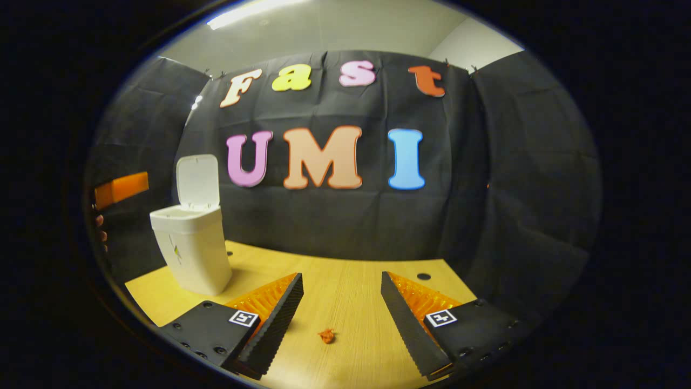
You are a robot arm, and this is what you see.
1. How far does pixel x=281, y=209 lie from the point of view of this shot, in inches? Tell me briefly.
From the lens, pixel x=281, y=209 is about 31.2 in away.
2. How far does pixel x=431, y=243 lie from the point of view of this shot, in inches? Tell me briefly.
From the lens, pixel x=431, y=243 is about 29.9 in away.
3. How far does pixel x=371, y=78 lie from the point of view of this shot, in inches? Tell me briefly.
From the lens, pixel x=371, y=78 is about 26.3 in away.
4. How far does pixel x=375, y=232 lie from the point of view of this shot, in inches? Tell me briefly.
From the lens, pixel x=375, y=232 is about 30.4 in away.
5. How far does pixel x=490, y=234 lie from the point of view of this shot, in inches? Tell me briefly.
From the lens, pixel x=490, y=234 is about 27.1 in away.
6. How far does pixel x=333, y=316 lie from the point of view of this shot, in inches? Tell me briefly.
From the lens, pixel x=333, y=316 is about 14.8 in away.
